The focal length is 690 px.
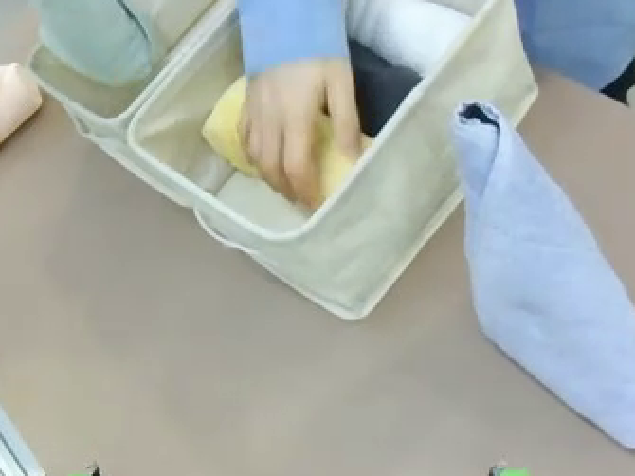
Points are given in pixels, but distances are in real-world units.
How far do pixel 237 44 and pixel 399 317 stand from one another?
11.19 inches

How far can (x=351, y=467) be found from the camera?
0.51 meters

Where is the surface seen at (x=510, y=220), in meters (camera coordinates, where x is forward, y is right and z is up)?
(0.392, 0.113, 0.011)

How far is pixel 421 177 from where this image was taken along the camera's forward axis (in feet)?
1.69

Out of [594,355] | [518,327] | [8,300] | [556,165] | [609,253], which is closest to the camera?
[594,355]

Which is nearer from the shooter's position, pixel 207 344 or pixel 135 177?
pixel 207 344

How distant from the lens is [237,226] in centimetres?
49.5

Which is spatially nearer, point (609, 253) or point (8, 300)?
point (609, 253)

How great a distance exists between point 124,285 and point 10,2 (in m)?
2.86

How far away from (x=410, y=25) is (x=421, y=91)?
0.14 meters

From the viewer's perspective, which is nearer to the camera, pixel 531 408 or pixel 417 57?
pixel 531 408

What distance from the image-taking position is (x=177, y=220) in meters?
0.68

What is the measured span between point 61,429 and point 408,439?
1.118 feet

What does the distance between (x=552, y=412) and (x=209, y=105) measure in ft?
1.30

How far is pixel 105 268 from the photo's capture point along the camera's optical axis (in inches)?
27.22

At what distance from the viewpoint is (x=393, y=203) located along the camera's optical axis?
0.51 metres

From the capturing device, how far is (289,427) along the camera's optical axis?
0.54m

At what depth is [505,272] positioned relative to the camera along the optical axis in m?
0.42

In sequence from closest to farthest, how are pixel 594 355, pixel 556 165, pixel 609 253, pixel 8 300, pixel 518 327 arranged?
pixel 594 355 < pixel 518 327 < pixel 609 253 < pixel 556 165 < pixel 8 300

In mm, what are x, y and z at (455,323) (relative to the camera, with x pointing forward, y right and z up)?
(531, 109, -66)

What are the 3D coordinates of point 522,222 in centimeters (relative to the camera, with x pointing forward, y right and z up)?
(39.1, 11.9, 1.0)

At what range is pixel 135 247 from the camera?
68.8cm

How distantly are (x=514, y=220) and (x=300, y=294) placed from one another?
246 mm
